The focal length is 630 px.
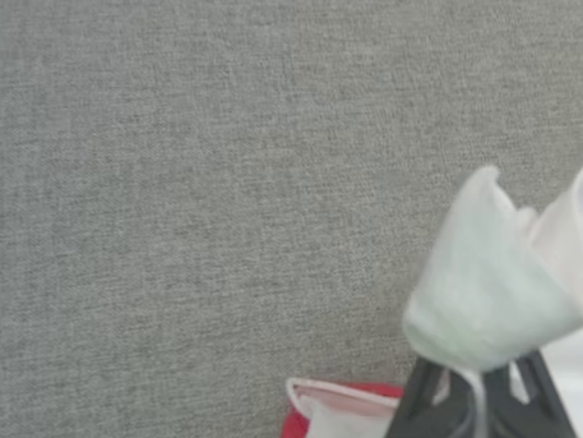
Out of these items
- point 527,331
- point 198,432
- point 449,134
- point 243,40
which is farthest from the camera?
point 243,40

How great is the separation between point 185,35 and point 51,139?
0.176 ft

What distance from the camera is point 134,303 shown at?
18.7cm

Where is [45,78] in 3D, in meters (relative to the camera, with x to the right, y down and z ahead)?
(-0.073, -0.043, 0.220)

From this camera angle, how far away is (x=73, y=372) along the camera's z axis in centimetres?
18.1

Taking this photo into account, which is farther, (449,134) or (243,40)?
(243,40)

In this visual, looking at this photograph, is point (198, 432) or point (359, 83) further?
point (359, 83)

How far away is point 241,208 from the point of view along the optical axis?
19.6 centimetres

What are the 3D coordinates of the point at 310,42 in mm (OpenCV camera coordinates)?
(7, -59, 221)

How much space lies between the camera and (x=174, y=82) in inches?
8.52

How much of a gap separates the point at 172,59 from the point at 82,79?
1.09 inches

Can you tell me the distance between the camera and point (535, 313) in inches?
3.01

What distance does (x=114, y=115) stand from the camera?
0.212 meters

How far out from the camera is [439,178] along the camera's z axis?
196 mm

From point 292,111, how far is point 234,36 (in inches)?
1.38

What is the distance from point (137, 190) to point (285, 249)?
0.047 meters

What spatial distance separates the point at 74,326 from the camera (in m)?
0.185

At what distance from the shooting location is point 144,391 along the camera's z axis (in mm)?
177

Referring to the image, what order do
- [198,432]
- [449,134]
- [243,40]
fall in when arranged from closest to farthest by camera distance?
[198,432]
[449,134]
[243,40]

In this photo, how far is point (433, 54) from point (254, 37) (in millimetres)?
60

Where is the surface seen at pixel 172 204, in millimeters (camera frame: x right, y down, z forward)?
(-33, -4, 198)

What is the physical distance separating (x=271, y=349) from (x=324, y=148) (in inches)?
2.58

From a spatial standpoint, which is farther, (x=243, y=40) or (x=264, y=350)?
(x=243, y=40)
